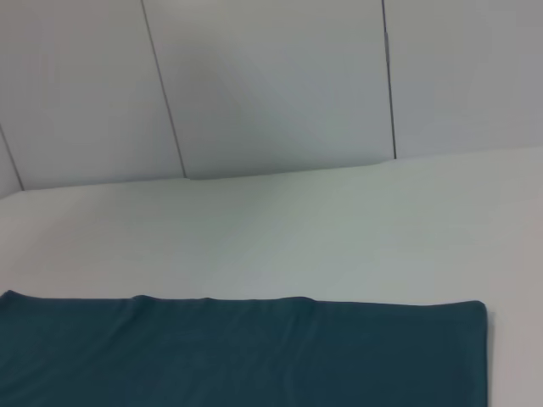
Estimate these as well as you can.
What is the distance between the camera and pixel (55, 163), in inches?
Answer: approx. 40.9 in
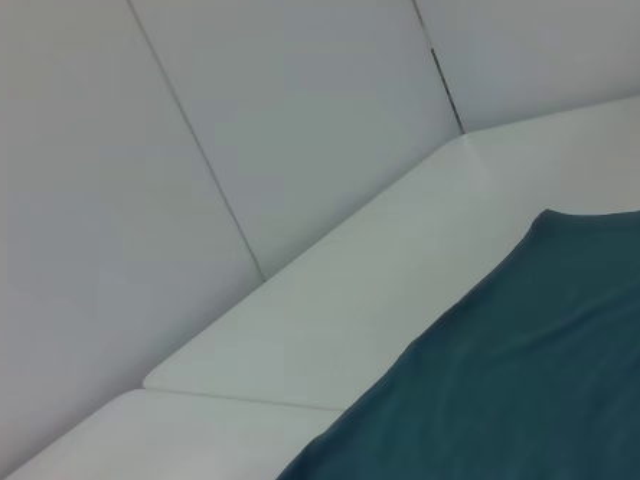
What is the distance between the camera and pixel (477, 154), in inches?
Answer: approx. 42.7 in
